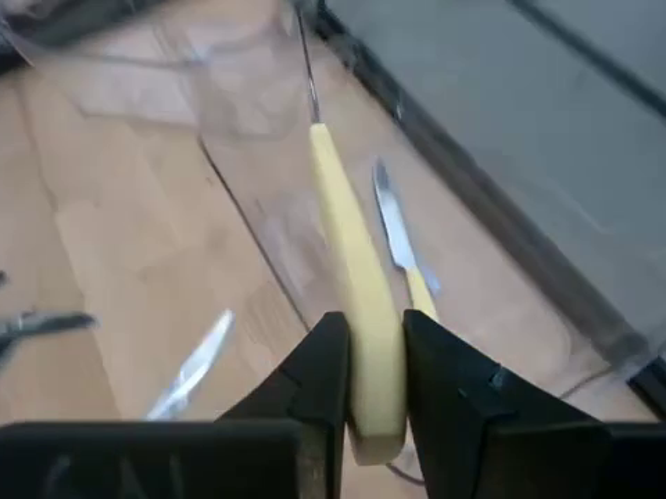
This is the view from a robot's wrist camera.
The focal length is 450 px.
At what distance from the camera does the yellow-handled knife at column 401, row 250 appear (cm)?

33.3 centimeters

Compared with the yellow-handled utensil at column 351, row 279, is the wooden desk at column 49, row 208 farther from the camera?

Yes

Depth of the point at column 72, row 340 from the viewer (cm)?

33.3 centimeters

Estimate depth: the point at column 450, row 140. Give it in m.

0.375 meters

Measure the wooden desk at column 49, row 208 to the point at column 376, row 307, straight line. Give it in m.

0.392 meters

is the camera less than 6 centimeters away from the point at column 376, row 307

No

